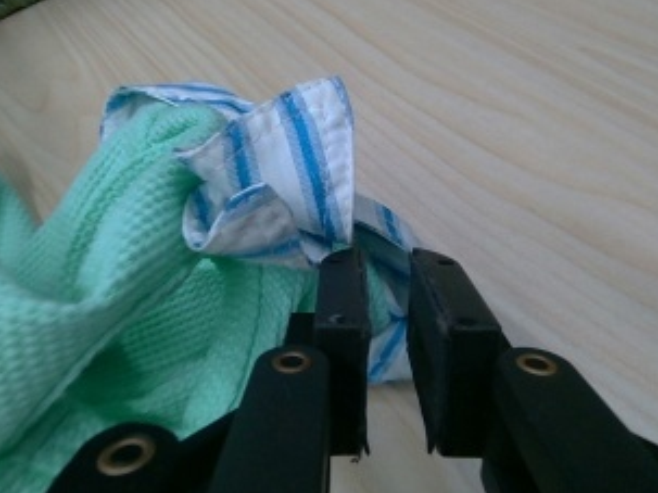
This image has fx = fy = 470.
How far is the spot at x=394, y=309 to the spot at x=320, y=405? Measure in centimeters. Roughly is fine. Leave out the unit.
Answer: 6
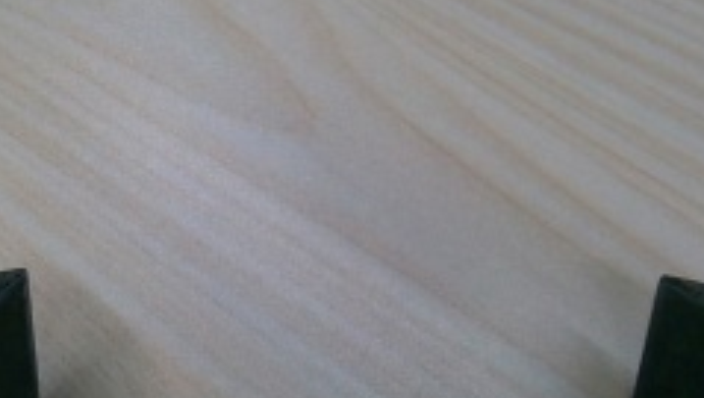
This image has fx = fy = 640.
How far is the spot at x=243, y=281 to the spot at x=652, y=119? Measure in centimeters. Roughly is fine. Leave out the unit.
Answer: 9
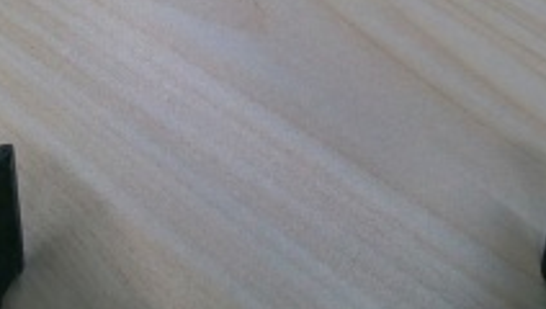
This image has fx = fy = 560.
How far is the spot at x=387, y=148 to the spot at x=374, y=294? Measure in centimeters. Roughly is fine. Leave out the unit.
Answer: 3
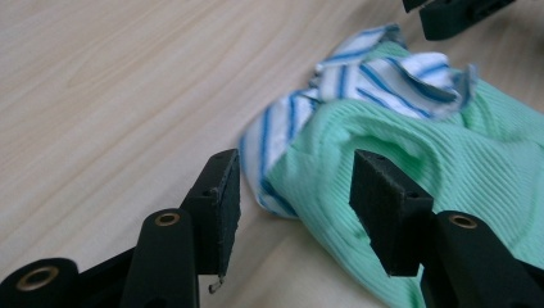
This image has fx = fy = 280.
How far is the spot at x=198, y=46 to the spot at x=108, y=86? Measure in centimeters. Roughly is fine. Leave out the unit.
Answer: 6
